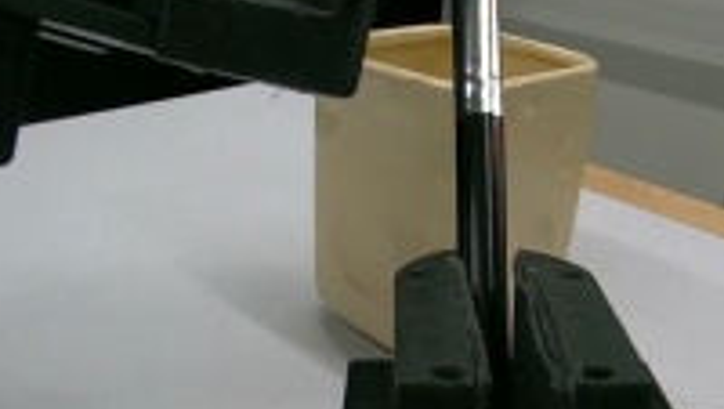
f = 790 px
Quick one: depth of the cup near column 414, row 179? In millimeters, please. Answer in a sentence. That's 258 mm.
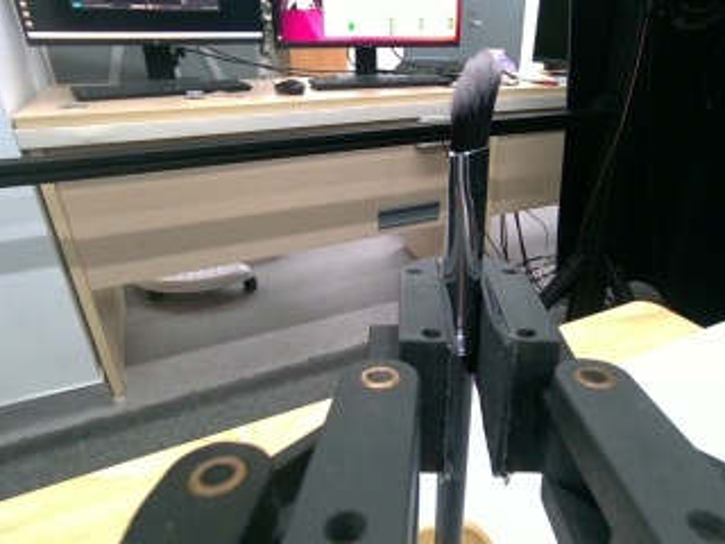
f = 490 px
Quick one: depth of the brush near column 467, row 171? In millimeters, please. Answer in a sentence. That's 89 mm.
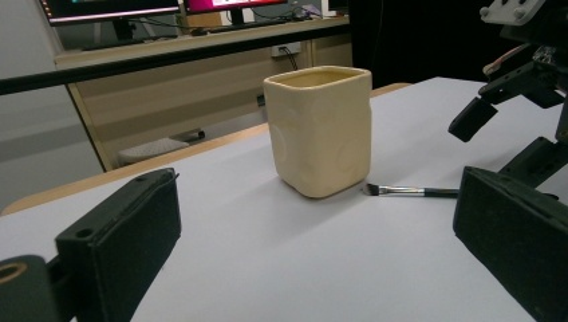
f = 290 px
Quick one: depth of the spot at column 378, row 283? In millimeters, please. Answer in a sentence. That's 190 mm.
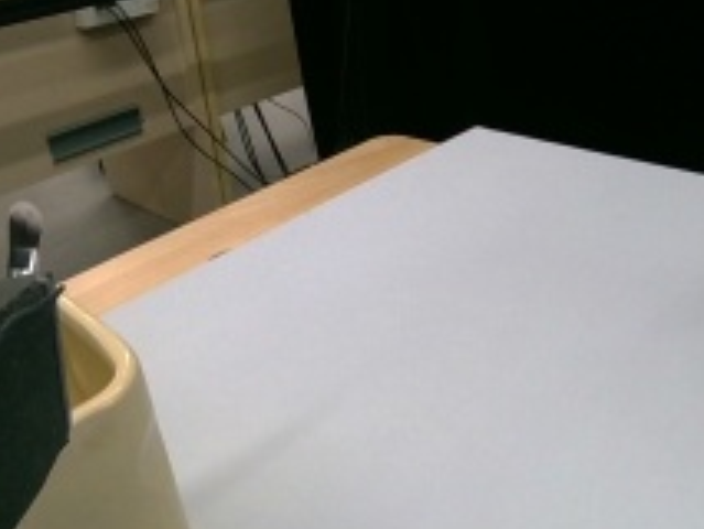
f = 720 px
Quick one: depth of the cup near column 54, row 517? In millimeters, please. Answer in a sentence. That's 161 mm.
